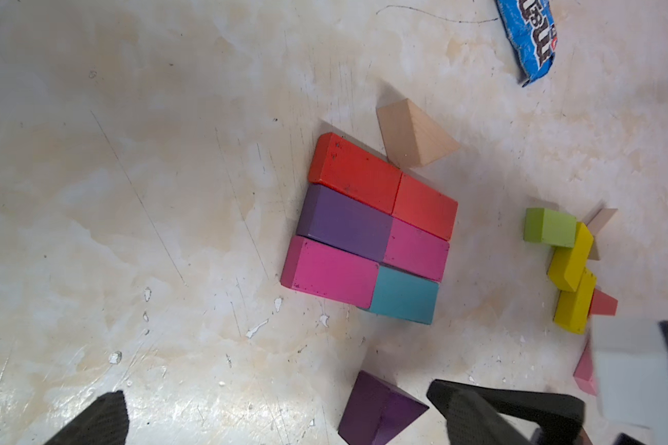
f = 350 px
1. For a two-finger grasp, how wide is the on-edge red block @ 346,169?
My estimate is 2.9 cm.
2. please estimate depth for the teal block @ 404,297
Close to 23.5 cm.
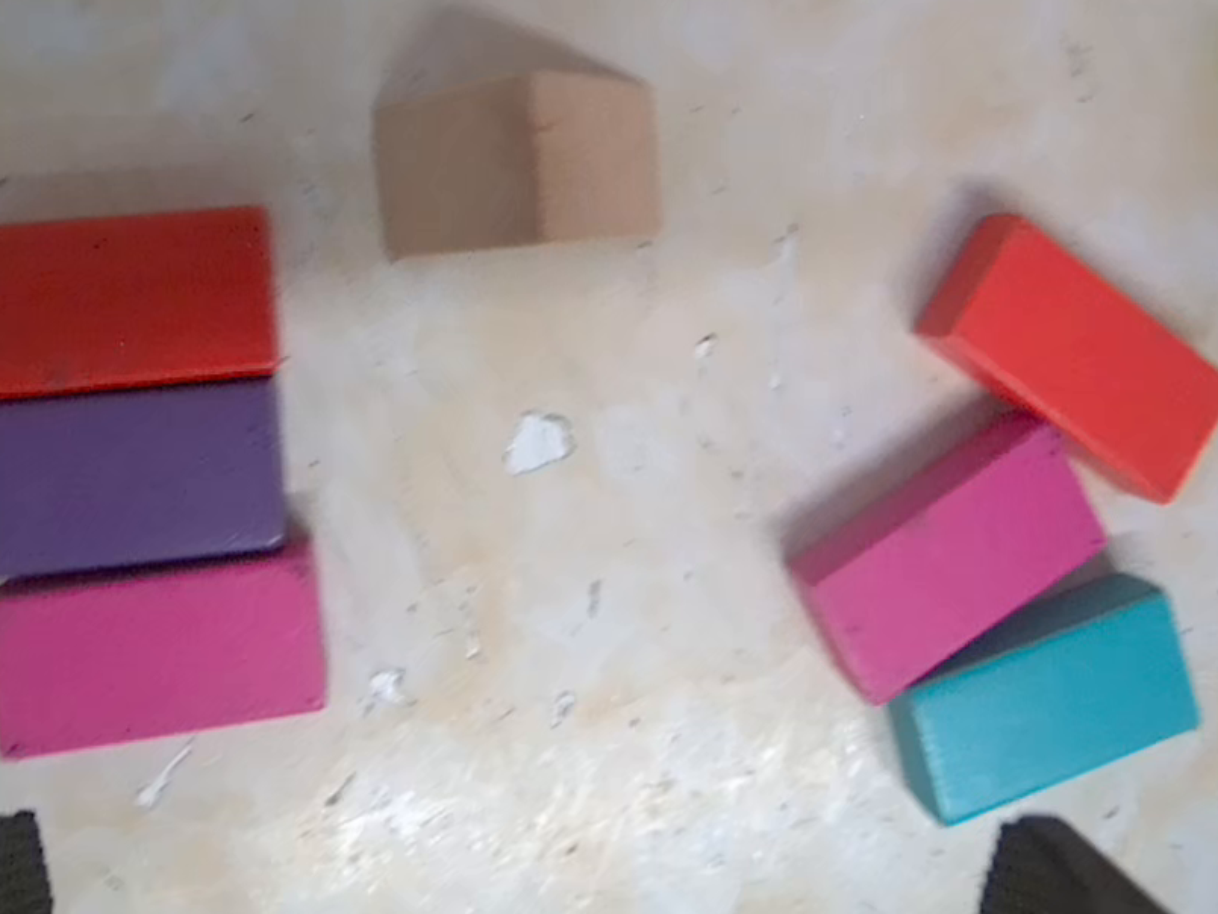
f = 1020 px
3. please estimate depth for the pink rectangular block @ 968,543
Close to 20.9 cm.
